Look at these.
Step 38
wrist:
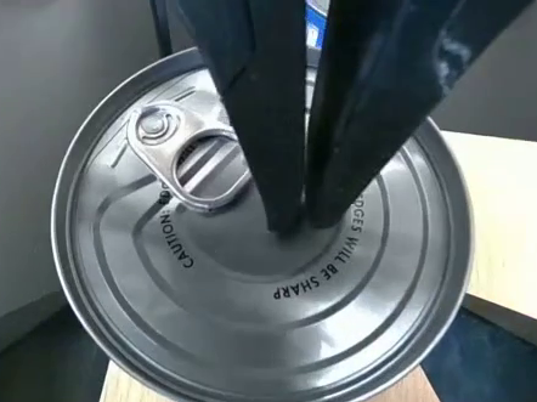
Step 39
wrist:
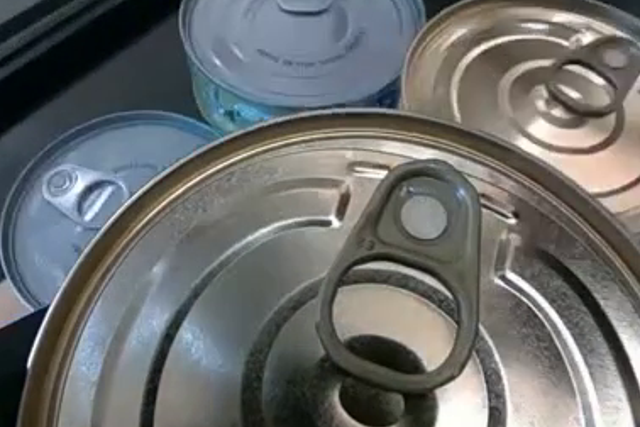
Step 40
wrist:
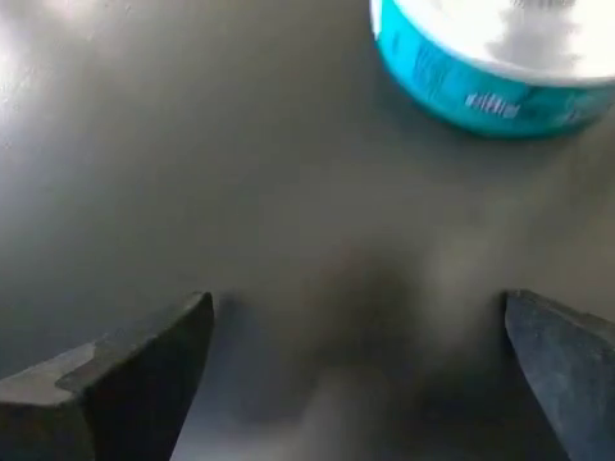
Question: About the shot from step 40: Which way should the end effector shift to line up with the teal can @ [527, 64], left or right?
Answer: right

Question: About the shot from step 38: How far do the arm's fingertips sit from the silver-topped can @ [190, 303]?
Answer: 32 millimeters

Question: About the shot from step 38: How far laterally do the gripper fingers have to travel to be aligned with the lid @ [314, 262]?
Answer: right 10 millimeters

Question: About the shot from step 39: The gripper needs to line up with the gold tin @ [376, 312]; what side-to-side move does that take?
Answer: right 2 millimeters

